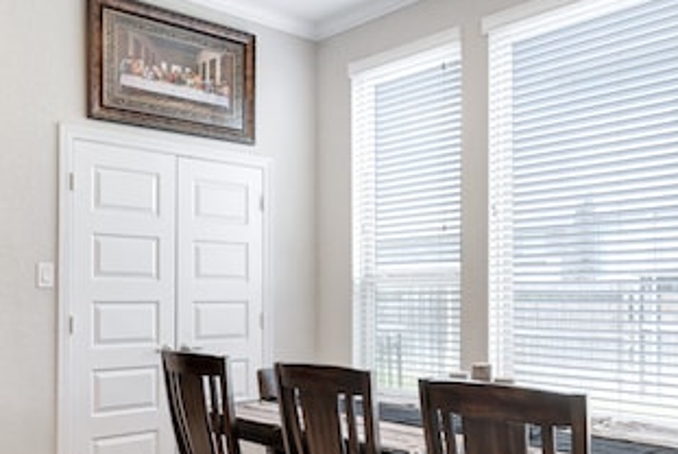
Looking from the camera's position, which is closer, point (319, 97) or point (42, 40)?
point (42, 40)

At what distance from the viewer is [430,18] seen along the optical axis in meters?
4.34

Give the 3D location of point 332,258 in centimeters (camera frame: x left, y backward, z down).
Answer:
(4, -489, 22)

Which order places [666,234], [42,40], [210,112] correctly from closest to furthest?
1. [666,234]
2. [42,40]
3. [210,112]

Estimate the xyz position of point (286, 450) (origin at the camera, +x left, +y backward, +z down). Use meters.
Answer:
(0.18, -2.40, 0.75)

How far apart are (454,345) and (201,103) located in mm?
2065

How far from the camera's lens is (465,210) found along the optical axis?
4.02m

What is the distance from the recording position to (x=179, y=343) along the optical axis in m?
4.20

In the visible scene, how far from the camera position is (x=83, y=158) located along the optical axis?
3.89 m

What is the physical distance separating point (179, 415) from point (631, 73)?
250cm

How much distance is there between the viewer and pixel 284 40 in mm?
4957

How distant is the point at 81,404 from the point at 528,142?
2.68 metres

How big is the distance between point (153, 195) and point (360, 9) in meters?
1.77

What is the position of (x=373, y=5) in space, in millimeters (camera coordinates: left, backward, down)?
(-217, -4648, -1352)

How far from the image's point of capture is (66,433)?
3.69m

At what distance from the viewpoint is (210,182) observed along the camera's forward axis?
4.44m

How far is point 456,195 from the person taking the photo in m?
4.17

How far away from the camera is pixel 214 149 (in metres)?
4.48

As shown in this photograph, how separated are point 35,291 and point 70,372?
0.45 metres

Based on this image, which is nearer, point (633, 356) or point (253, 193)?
point (633, 356)

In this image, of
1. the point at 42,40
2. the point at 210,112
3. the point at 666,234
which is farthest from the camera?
the point at 210,112

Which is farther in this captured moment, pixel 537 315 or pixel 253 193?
pixel 253 193

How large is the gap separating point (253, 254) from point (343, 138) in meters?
0.97
